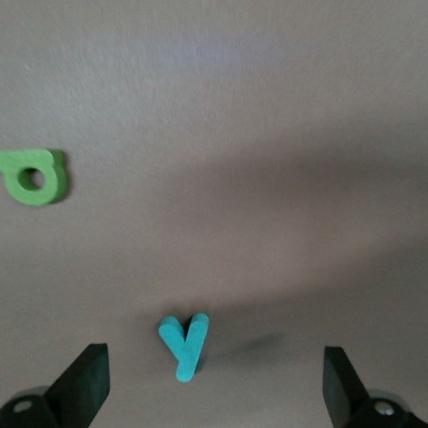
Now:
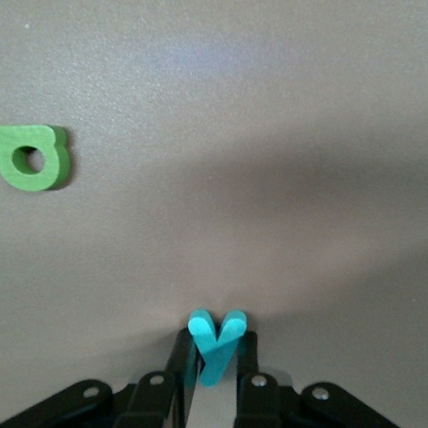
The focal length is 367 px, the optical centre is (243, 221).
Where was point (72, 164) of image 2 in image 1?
[69, 181]
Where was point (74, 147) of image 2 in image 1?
[69, 167]
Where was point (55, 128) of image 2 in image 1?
[53, 151]
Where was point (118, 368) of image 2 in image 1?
[114, 355]
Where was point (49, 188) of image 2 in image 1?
[50, 202]
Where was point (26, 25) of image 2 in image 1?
[26, 65]
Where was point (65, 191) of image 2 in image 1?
[64, 204]
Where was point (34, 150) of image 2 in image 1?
[36, 170]
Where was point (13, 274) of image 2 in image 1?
[21, 276]
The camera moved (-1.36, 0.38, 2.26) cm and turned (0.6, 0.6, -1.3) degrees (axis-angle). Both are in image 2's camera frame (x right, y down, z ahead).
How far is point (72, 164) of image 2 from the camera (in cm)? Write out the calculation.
In image 1: (69, 181)
Lens distortion: small
With the camera's turn undone = (69, 181) rotated by (-0.6, -0.6, 1.3) degrees = (65, 181)
Disparity in y = 181 − 164 = 17 px
Pixels from centre = 181 − 221 = -40 px
Depth = (focal length × move down − pixels from centre × move ahead) ÷ disparity = (367 × 0.38 − (-40) × 2.26) ÷ 17 = (139.46 − (-90.4)) ÷ 17 = 229.86 ÷ 17 = 13.5 cm
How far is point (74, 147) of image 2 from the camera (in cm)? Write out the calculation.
In image 1: (69, 167)
Lens distortion: small
With the camera's turn undone = (69, 167) rotated by (-0.6, -0.6, 1.3) degrees = (66, 167)
Disparity in y = 167 − 147 = 20 px
Pixels from centre = 167 − 221 = -54 px
Depth = (focal length × move down − pixels from centre × move ahead) ÷ disparity = (367 × 0.38 − (-54) × 2.26) ÷ 20 = (139.46 − (-122.04)) ÷ 20 = 261.5 ÷ 20 = 13.1 cm
